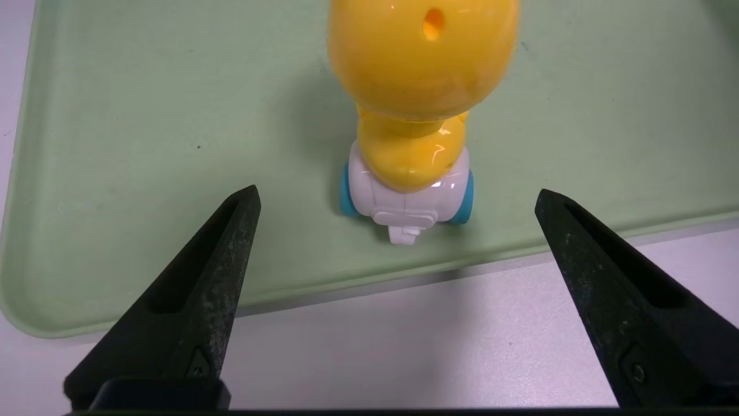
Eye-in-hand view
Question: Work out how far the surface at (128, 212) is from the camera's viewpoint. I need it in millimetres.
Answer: 184 millimetres.

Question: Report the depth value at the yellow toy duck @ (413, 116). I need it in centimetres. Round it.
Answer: 10 centimetres.

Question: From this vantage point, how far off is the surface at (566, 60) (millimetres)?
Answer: 198 millimetres.

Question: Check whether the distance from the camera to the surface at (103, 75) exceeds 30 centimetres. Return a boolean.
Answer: False

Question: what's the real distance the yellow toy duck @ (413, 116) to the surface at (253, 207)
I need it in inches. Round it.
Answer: 2 inches.

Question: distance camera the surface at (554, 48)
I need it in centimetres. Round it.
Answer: 20 centimetres.

